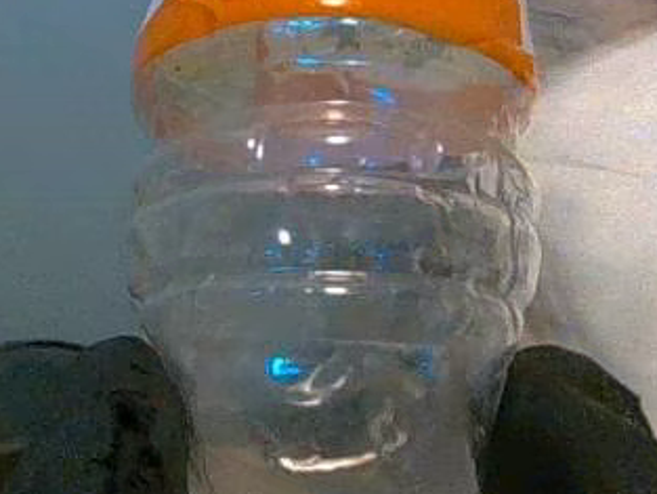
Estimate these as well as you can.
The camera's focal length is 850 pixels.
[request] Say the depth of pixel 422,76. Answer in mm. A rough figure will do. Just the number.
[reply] 90
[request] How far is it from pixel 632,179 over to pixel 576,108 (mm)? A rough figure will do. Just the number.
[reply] 67
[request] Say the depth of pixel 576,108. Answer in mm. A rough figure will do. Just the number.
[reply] 503
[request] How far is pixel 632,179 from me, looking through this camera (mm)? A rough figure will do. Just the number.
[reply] 456
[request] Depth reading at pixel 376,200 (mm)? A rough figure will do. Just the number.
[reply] 87
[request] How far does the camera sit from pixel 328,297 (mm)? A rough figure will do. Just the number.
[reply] 86
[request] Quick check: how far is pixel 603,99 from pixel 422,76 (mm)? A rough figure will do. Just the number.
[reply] 445
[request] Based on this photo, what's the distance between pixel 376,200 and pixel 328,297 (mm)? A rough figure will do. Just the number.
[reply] 11
